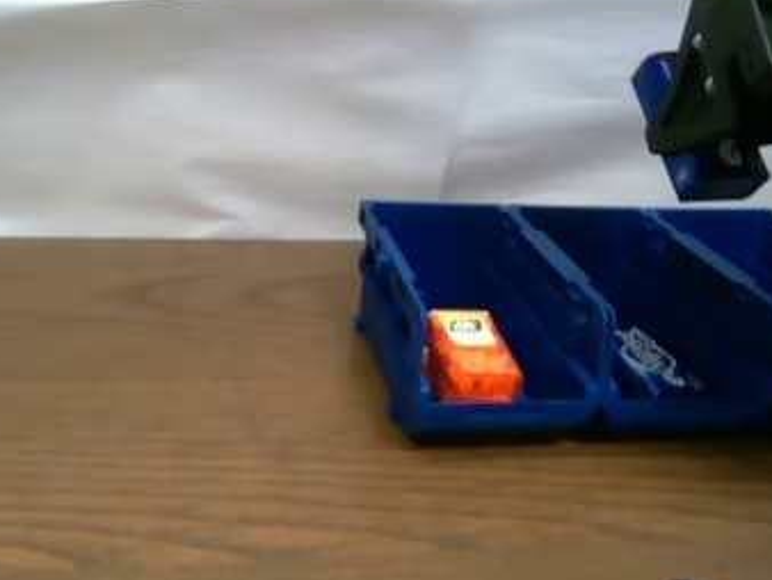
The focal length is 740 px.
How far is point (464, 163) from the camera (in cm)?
60.3
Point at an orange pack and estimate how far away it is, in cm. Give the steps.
Position in the image: (469, 359)
Edge pixels: (425, 356), (512, 356)
Size in pixels = 512 - 425 = 87 px
Physical size ~ 4.6 cm
Depth = focal length * physical size / size in pixels = 740 * 4.6 / 87 = 39.1 cm
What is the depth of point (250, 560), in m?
0.329
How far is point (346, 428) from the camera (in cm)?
41.4
